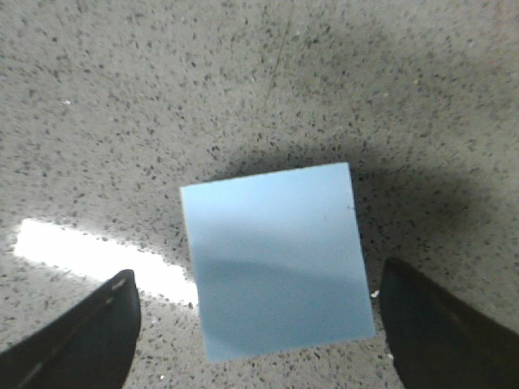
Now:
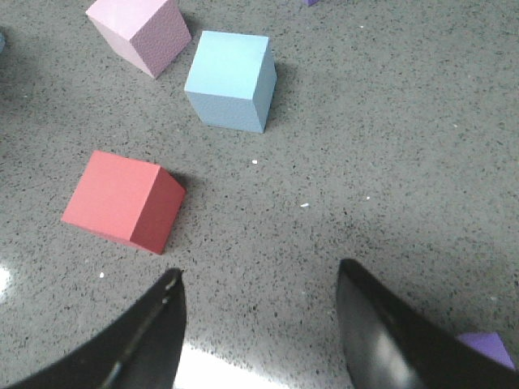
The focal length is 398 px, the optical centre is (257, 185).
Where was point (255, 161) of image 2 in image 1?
out of view
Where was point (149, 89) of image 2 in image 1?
out of view
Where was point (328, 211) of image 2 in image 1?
out of view
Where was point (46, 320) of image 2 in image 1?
out of view
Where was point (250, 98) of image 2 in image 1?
out of view
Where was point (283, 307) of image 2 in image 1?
out of view
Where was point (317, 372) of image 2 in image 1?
out of view
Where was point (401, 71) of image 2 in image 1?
[56, 35]
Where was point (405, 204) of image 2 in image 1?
[50, 296]
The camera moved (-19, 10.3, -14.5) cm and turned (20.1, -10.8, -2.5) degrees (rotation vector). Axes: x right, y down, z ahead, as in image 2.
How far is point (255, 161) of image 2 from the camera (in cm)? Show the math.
Match in image 1: out of view, so can't triangulate
Depth by eye ~ 36.3 cm
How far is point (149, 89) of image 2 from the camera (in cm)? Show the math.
Match in image 1: out of view, so can't triangulate
Depth by eye ~ 40.9 cm
